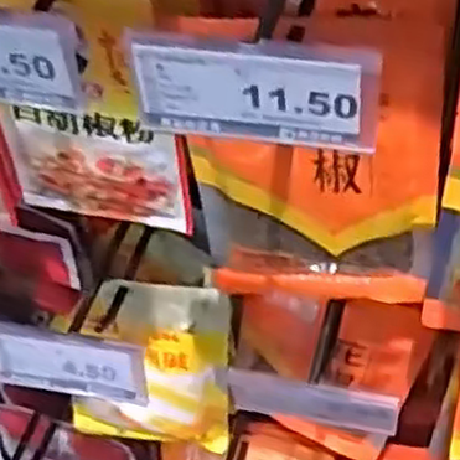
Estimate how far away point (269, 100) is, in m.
0.370
